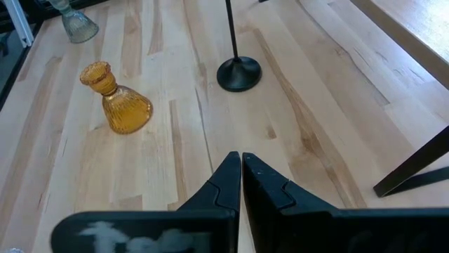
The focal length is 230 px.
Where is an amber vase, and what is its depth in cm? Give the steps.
Pixel: (127, 106)
Endpoints: (96, 62), (139, 128)
Span in pixels = √((139 - 96)² + (128 - 62)²) = 79 px
Actual span ≈ 10.1 cm
Distance = focal length × actual span / span in pixels = 230 × 10.1 / 79 = 29.4 cm
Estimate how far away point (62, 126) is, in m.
0.36
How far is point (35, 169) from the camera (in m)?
0.33
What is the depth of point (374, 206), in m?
0.22
